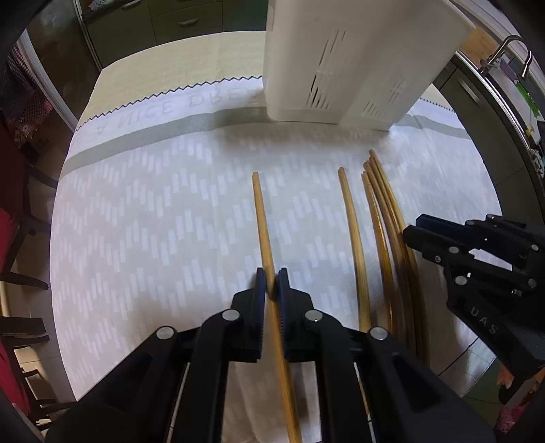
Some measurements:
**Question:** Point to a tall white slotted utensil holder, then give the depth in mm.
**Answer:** (341,68), 107 millimetres

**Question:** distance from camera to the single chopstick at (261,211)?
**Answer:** 139 millimetres

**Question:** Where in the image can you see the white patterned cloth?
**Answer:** (153,222)

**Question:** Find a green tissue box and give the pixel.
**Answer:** I'd need a view that shows the green tissue box, and this one doesn't.

